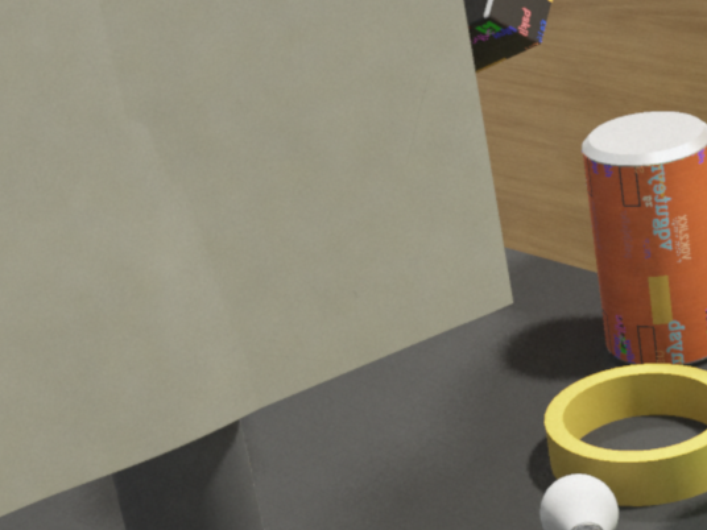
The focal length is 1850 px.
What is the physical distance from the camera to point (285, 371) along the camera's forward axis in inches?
19.71

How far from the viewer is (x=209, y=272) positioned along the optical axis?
18.91 inches

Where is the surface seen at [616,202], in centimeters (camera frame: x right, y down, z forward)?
(13.2, -3.2, 93.2)

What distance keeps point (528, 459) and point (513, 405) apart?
57 millimetres

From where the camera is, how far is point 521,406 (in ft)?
3.140

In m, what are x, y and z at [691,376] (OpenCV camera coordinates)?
(0.166, 0.055, 0.907)

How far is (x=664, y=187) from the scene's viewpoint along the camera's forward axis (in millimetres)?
921

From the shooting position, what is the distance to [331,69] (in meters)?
0.484

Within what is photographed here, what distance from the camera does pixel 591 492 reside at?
812 millimetres

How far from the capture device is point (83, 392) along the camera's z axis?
0.471 m

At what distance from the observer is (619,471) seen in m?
0.848

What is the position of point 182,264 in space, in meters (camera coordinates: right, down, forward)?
(-0.044, 0.000, 0.475)

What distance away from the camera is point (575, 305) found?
1.054 m
